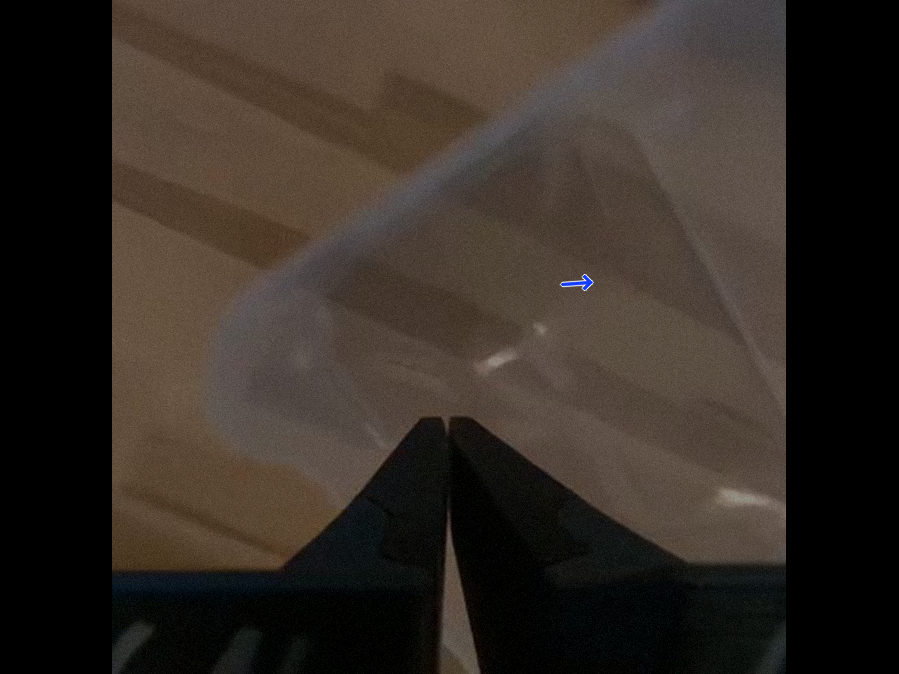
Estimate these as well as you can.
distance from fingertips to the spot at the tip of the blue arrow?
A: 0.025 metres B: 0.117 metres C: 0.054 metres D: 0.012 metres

B: 0.117 metres

